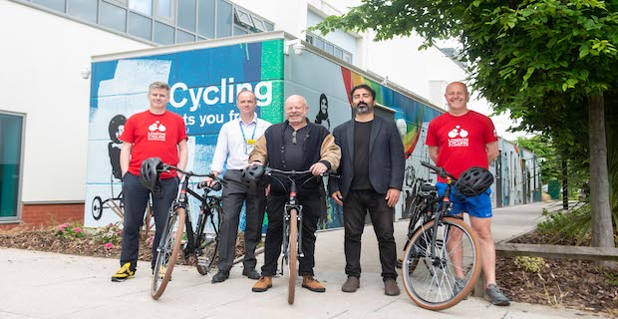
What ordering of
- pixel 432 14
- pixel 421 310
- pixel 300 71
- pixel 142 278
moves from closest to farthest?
pixel 421 310
pixel 142 278
pixel 432 14
pixel 300 71

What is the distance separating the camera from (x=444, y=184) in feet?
15.1

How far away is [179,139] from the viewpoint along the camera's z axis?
5.22m

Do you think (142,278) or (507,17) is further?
(142,278)

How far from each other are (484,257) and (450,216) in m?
0.50

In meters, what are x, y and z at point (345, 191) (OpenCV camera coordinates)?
(0.33, 0.29, 4.70)

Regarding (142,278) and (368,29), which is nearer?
(142,278)

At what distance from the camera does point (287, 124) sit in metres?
4.78

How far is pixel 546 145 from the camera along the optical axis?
8.36 meters

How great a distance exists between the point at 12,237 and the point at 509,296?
7.29 m

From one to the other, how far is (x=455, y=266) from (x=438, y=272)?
19 cm

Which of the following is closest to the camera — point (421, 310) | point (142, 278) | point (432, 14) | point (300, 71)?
point (421, 310)

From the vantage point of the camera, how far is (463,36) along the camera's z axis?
18.9 feet

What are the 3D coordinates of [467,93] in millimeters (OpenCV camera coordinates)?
(1411, -588, 4633)

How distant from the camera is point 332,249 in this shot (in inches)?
279

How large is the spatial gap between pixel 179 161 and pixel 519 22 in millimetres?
3348

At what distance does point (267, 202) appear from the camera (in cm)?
484

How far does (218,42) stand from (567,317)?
6.59m

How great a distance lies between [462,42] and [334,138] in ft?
6.83

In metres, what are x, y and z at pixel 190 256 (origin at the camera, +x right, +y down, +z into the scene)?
(-1.16, 0.95, 5.11)

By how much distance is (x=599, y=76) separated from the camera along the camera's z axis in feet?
15.0

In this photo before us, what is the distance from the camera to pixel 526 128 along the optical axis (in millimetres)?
7516

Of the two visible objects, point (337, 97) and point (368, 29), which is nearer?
point (368, 29)
